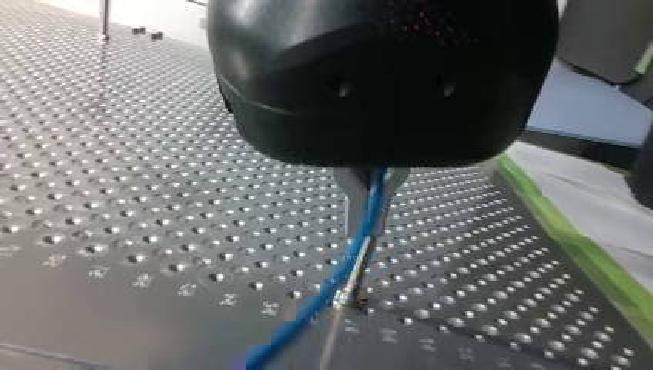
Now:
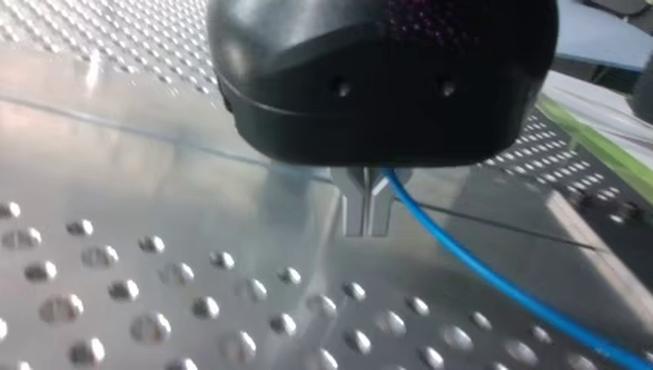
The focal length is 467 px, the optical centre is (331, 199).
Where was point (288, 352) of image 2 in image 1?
out of view
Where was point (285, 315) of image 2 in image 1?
out of view
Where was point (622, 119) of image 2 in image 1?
[617, 204]
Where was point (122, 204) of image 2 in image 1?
out of view
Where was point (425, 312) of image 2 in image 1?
out of view
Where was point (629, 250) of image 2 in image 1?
out of view
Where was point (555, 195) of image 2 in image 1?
out of view
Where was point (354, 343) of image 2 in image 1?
out of view
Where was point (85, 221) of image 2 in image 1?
out of view
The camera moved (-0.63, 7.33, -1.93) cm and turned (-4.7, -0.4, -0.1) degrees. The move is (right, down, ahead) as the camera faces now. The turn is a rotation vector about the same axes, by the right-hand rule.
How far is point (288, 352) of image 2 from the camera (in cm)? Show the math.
Match in image 1: out of view, so can't triangulate
Depth by eye: about 11.4 cm
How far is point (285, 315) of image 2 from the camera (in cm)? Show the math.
Match in image 1: out of view, so can't triangulate
Depth by eye: about 12.5 cm
